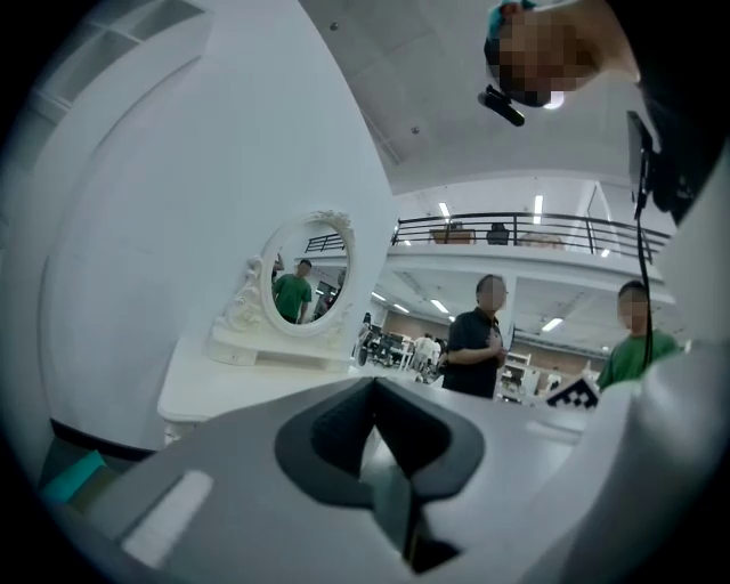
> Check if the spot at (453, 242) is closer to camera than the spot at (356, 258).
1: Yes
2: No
2
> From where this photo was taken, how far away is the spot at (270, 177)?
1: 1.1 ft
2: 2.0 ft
2
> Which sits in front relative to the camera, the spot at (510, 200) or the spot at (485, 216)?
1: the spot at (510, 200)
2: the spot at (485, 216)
2
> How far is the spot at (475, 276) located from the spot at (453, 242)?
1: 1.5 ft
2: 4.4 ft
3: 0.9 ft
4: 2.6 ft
4
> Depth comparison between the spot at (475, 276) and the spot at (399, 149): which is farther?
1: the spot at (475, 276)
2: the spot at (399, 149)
2
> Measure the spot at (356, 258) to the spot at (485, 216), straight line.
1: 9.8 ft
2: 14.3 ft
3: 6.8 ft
1
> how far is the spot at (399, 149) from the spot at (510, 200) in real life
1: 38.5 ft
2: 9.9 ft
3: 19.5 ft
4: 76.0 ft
2
